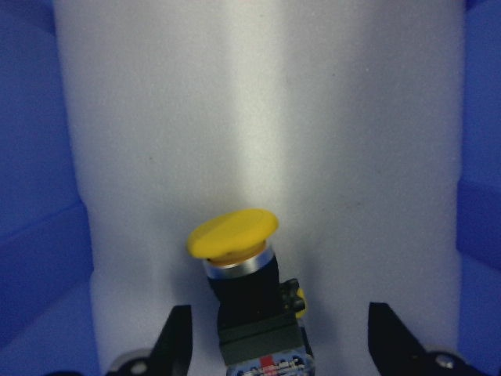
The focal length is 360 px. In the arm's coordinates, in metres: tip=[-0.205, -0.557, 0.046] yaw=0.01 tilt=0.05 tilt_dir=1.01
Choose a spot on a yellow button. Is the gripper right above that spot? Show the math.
Yellow button: at (228, 239)
Where the gripper would land: (278, 319)
Gap right in the image ≈ -0.020 m
Gap up in the image ≈ 0.039 m
Image right, in the arm's axes = (cos(yaw), sin(yaw)) = (cos(0.01), sin(0.01)) = (1.000, 0.010)
Image up, in the arm's axes = (-sin(yaw), cos(yaw)) = (-0.010, 1.000)
Move = gap right × image right + gap up × image up = -0.020 × (1.000, 0.010) + 0.039 × (-0.010, 1.000) = (-0.020, 0.039) m
Target = tip + move = (-0.205, -0.557) + (-0.020, 0.039) = (-0.225, -0.518) m
Length of the move = √((-0.020)² + 0.039²) = 0.044 m
Lined up (within 0.02 m)? 0.044 ≥ 0.02, so no
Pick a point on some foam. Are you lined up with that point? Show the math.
Foam: at (310, 111)
Where the gripper would land: (278, 319)
Gap right in the image ≈ 0.018 m
Gap up in the image ≈ 0.091 m
Image right, in the arm's axes = (cos(yaw), sin(yaw)) = (cos(0.01), sin(0.01)) = (1.000, 0.010)
Image up, in the arm's axes = (-sin(yaw), cos(yaw)) = (-0.010, 1.000)
Move = gap right × image right + gap up × image up = 0.018 × (1.000, 0.010) + 0.091 × (-0.010, 1.000) = (0.017, 0.091) m
Target = tip + move = (-0.205, -0.557) + (0.017, 0.091) = (-0.188, -0.466) m
Length of the move = √(0.017² + 0.091²) = 0.093 m
Lined up (within 0.02 m)? 0.093 ≥ 0.02, so no
